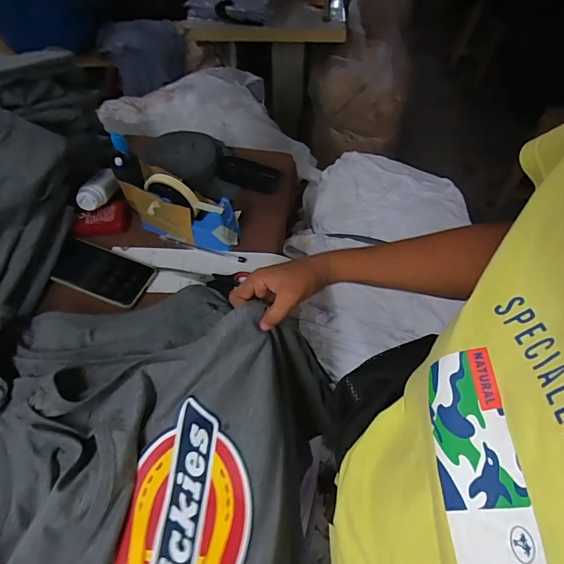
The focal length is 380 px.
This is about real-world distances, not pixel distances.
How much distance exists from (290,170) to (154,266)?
303mm

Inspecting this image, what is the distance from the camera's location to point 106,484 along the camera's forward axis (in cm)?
37.9

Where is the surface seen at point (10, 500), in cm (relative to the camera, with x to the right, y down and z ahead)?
(-28.4, 22.8, 39.6)

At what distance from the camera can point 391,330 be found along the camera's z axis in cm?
68.3

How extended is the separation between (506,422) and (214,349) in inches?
11.41

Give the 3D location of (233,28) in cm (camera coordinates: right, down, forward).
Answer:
(-14.8, -77.9, 116.8)

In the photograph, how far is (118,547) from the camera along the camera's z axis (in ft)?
1.18

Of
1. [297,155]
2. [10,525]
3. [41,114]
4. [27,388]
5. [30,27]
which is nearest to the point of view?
[10,525]

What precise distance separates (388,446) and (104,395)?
0.33 meters

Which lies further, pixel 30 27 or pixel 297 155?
pixel 30 27

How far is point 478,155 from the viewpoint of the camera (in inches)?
70.48

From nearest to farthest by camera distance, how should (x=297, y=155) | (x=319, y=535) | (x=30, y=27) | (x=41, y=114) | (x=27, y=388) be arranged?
1. (x=27, y=388)
2. (x=41, y=114)
3. (x=297, y=155)
4. (x=319, y=535)
5. (x=30, y=27)

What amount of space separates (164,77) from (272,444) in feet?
5.50

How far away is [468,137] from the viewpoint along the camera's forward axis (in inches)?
70.73

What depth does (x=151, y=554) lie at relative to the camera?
0.36 m

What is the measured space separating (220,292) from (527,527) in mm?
440

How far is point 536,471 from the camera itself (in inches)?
6.68

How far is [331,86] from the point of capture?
1.24 m

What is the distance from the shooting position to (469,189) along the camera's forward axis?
1.84 metres

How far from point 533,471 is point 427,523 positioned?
9.1 centimetres

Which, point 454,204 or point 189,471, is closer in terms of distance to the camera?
point 189,471

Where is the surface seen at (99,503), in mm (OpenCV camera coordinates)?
(-181, 219, 376)
